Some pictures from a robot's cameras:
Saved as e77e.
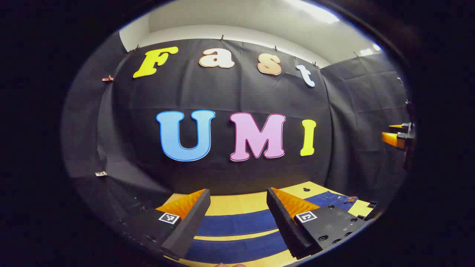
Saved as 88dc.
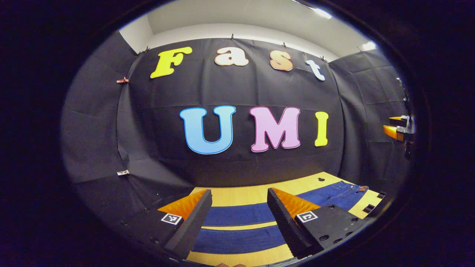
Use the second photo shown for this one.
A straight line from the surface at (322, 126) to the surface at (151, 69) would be 131 cm long.
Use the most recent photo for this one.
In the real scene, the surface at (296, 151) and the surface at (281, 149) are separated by 11 cm, point to point.
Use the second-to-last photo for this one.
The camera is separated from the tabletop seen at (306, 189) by 57 cm.
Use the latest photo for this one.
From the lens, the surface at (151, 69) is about 55 cm away.
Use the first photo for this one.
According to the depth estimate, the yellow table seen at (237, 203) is 52 cm from the camera.
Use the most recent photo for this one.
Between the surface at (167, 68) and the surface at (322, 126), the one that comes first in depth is the surface at (167, 68).
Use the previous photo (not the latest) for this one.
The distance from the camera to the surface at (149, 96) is 49 cm.
